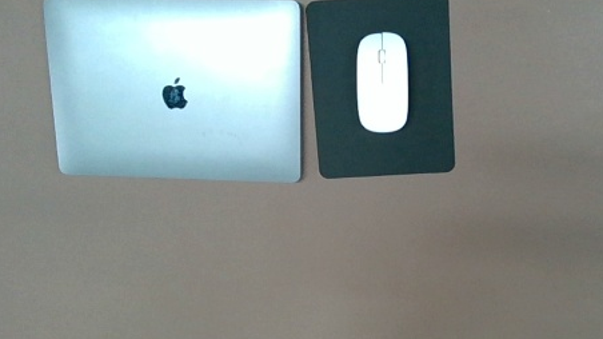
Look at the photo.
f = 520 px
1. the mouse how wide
0.060 meters wide.
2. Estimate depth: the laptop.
Estimated at 0.615 meters.
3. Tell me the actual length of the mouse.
Roughly 0.114 meters.
